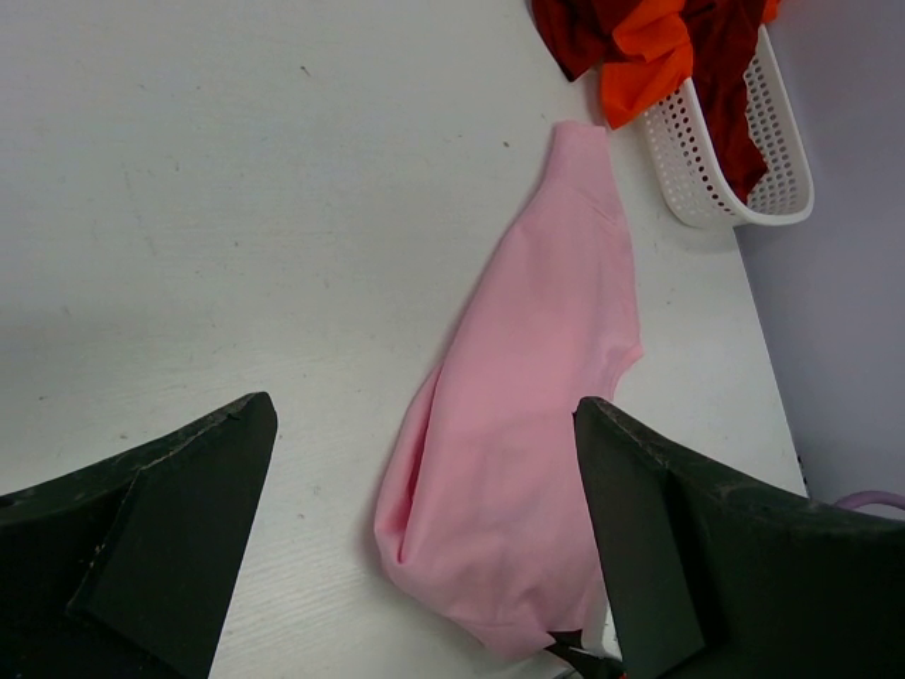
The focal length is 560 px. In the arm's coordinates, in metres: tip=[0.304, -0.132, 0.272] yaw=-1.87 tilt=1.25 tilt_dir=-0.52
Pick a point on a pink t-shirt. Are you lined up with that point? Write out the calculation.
Pink t-shirt: at (523, 410)
Going straight down, the gripper lands at: (216, 467)
Offset right in the image ≈ 0.228 m
Offset up in the image ≈ 0.056 m
Image right, in the arm's axes = (cos(yaw), sin(yaw)) = (cos(-1.87), sin(-1.87)) = (-0.295, -0.956)
Image up, in the arm's axes = (-sin(yaw), cos(yaw)) = (0.956, -0.295)
Move = offset right × image right + offset up × image up = 0.228 × (-0.295, -0.956) + 0.056 × (0.956, -0.295) = (-0.014, -0.234) m
New position = tip + move = (0.304, -0.132) + (-0.014, -0.234) = (0.290, -0.366) m
Length of the move = √((-0.014)² + (-0.234)²) = 0.234 m
Lined up (within 0.02 m)? 0.234 ≥ 0.02, so no
